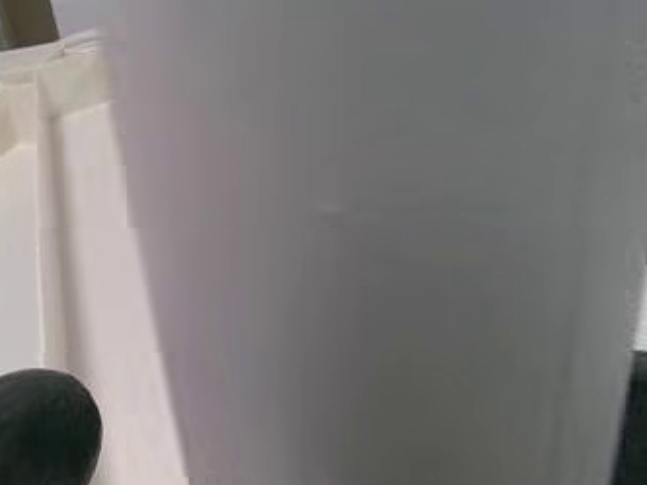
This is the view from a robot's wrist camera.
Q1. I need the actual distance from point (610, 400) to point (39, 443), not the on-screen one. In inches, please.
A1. That's roughly 2.1 inches.

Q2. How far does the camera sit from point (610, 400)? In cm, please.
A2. It's roughly 6.1 centimetres from the lens.

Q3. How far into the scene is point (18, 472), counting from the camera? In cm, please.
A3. Point (18, 472) sits about 7.2 centimetres away.

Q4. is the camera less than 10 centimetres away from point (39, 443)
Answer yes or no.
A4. Yes.

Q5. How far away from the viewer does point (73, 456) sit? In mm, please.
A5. 85 millimetres, roughly.

